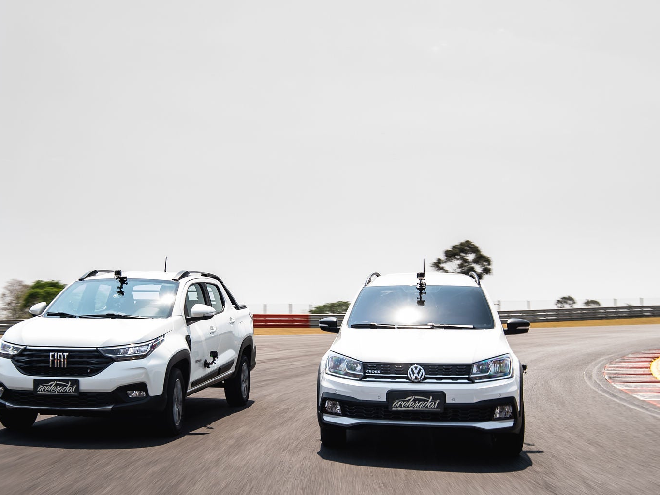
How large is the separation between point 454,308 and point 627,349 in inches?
706

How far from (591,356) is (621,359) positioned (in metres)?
1.23

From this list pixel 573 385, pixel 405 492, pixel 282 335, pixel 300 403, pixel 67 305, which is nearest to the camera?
pixel 405 492

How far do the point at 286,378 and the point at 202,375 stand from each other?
5.32 m

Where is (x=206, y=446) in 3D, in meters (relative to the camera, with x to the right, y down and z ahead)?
(-1.24, 2.01, 7.65)

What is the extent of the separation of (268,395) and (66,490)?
6481mm

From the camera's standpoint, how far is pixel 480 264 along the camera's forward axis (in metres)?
64.0

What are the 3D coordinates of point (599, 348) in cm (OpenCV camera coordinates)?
(850, 322, 2461)

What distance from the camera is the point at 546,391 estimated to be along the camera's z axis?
12.9 metres

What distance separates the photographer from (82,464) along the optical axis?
667cm

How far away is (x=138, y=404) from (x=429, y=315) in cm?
322

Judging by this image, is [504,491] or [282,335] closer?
[504,491]

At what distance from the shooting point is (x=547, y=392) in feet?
42.2

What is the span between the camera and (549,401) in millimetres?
11615

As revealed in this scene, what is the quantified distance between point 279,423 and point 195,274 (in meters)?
2.40

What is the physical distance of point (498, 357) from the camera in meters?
7.20

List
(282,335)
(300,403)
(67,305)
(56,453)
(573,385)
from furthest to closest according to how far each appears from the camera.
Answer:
(282,335) > (573,385) > (300,403) > (67,305) > (56,453)

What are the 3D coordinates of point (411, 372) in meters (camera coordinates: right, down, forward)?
(0.74, 1.14, 7.00)

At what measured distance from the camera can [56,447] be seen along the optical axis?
24.5 ft

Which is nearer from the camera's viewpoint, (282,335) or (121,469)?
(121,469)

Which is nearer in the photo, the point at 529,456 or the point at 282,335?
the point at 529,456

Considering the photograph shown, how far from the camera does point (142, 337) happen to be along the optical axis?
8006 mm

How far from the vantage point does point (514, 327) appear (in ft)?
28.1
